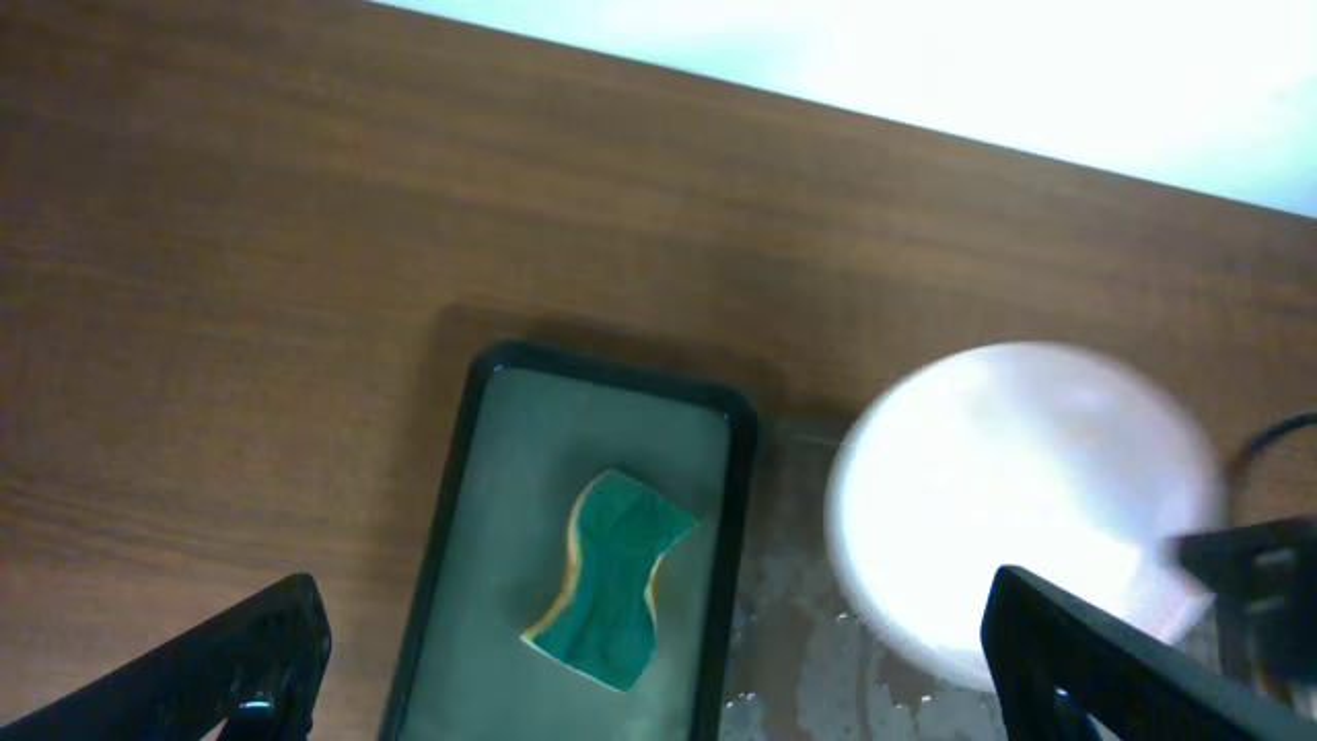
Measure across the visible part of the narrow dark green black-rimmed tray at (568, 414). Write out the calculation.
True size ~ 19.3 cm
Edges: (430, 535), (731, 601)
Size in the image = sqrt((731 - 430)**2 + (601 - 535)**2) = 308 px
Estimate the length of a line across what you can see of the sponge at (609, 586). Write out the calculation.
True size ~ 11.3 cm
Edges: (576, 669), (649, 488)
Size in the image = sqrt((649 - 576)**2 + (669 - 488)**2) = 195 px
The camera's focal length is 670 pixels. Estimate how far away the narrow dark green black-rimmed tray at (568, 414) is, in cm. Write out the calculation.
Distance = focal length * true size / size in the image = 670 * 19.3 / 308 = 42.0 cm
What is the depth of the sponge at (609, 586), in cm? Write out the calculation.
Distance = focal length * true size / size in the image = 670 * 11.3 / 195 = 38.8 cm
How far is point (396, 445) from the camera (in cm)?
42.7
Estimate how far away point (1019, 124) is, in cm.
57.1
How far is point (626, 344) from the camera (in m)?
0.478
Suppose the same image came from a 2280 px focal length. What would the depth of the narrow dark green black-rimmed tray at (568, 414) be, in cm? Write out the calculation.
Distance = focal length * true size / size in the image = 2280 * 19.3 / 308 = 142.9 cm
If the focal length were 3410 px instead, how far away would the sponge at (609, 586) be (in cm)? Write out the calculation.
Distance = focal length * true size / size in the image = 3410 * 11.3 / 195 = 197.6 cm
